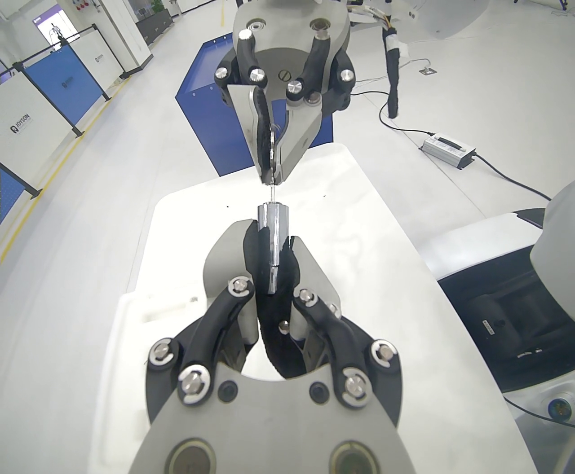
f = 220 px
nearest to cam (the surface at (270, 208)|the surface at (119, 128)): surface at (270, 208)
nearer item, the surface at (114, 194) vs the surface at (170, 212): surface at (170, 212)
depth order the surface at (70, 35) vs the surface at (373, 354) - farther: surface at (70, 35)
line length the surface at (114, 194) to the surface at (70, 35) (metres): 4.229
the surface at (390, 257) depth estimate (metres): 0.388
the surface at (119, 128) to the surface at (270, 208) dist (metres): 3.850
